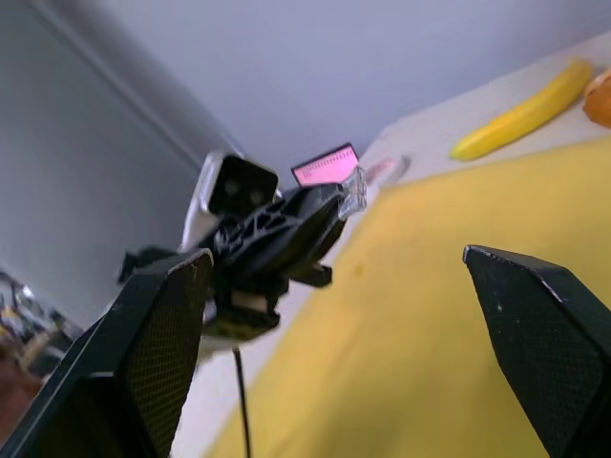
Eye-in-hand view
<question>Roughly how far is pixel (x=534, y=353) from pixel (x=192, y=224) in the actual scene?
A: 18.4 cm
B: 11.2 cm</question>
<answer>A: 18.4 cm</answer>
<question>What distance is pixel (x=220, y=207) from the camera at?
A: 3.5 cm
B: 12.0 cm
C: 22.3 cm
D: 6.5 cm</question>
<answer>C: 22.3 cm</answer>
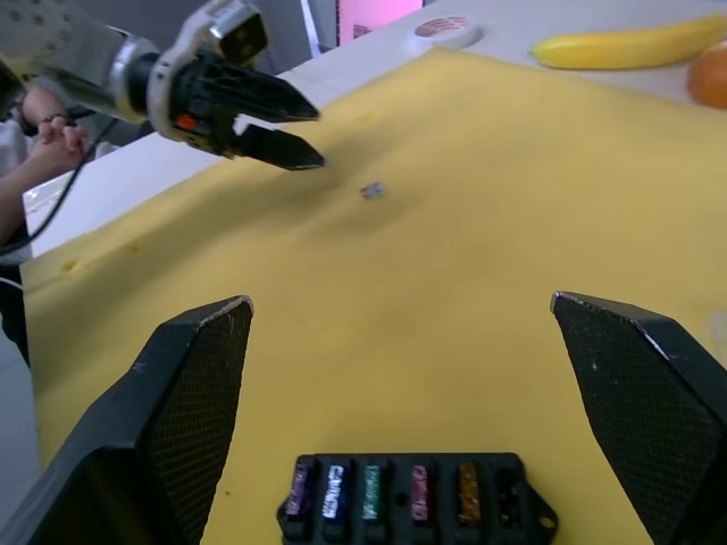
<question>Roughly how far is pixel (x=708, y=410) from the fuse box seen at (x=416, y=500) in the actual scene?
A: 27.1 cm
B: 5.7 cm
C: 58.9 cm
D: 12.5 cm</question>
<answer>D: 12.5 cm</answer>
<question>What distance is pixel (x=245, y=187) from the camera at?
A: 40.0 cm
B: 141.2 cm
C: 75.2 cm
D: 21.3 cm</question>
<answer>A: 40.0 cm</answer>
